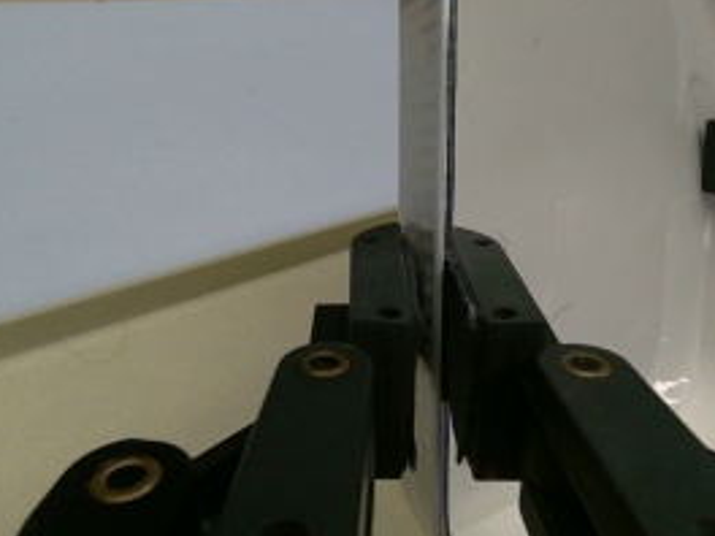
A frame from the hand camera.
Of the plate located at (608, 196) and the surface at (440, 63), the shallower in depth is the surface at (440, 63).
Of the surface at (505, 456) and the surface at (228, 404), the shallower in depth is the surface at (505, 456).
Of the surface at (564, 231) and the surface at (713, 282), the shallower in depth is the surface at (564, 231).
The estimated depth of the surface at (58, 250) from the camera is 22.9cm.
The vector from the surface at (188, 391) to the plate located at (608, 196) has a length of 14.7cm.
